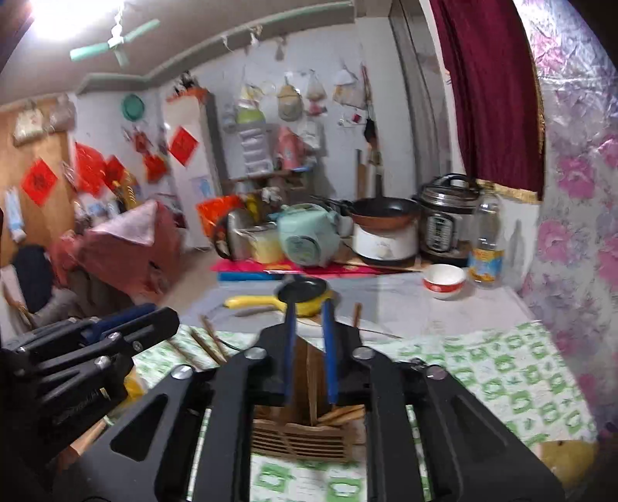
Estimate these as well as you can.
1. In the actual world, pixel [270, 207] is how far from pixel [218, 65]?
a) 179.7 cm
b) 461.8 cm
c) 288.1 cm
a
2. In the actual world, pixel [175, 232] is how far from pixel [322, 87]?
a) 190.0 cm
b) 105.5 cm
a
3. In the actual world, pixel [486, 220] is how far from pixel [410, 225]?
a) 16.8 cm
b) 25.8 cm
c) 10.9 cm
b
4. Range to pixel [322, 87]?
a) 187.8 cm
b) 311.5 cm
a
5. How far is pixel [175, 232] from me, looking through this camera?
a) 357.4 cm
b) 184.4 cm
b
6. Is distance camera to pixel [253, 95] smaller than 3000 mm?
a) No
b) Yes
b
